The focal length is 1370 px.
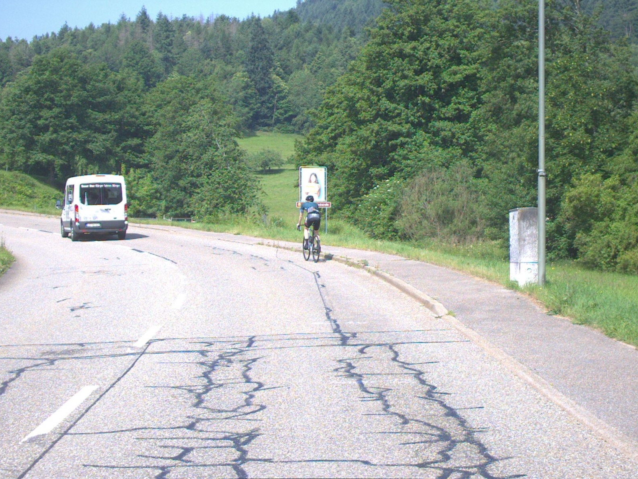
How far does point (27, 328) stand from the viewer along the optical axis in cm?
1790

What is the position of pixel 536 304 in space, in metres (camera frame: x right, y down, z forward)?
(2.94, 0.87, 18.49)

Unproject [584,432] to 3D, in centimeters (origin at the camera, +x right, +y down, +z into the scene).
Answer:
(174, 126, 897)

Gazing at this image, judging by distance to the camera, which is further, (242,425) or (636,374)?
(636,374)

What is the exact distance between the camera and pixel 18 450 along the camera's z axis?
8.71m

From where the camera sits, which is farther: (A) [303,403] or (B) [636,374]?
(B) [636,374]

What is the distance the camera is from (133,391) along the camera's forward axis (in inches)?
451

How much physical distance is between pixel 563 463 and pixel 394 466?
3.29ft

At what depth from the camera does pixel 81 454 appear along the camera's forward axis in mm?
8506

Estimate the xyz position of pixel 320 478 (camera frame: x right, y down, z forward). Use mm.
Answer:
(8, 1324, 7643)

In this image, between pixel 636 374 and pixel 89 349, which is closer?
pixel 636 374

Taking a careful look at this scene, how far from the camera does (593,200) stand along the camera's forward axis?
6505 centimetres

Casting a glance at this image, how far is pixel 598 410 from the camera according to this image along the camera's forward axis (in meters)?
9.68

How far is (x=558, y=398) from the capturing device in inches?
414

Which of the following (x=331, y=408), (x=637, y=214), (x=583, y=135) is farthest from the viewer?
(x=583, y=135)

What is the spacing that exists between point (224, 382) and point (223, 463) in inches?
148

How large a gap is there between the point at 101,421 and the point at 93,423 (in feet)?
0.39

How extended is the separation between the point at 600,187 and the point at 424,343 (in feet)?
167

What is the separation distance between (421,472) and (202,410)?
287 cm

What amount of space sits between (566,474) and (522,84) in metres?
71.4

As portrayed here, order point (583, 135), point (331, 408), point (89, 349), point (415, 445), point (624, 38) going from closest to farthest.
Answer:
point (415, 445)
point (331, 408)
point (89, 349)
point (583, 135)
point (624, 38)

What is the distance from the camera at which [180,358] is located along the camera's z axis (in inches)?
546

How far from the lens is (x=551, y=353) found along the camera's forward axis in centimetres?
1311
